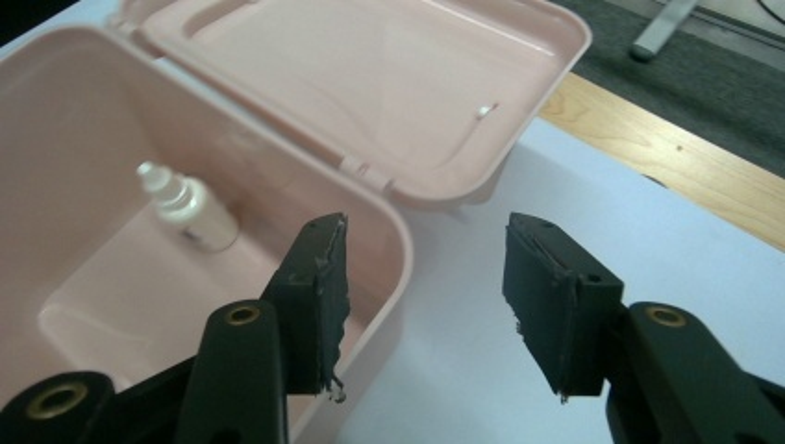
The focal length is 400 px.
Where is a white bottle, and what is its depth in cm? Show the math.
Position in the image: (189, 208)
Endpoints: (166, 223), (204, 185)
Apparent size = √((204 - 166)² + (223 - 185)²) = 54 px
Real size ≈ 3.0 cm
Distance = focal length × real size / apparent size = 400 × 3.0 / 54 = 22.2 cm
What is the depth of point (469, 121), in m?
0.201
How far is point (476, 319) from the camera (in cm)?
24.9
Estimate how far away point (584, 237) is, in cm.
27.0
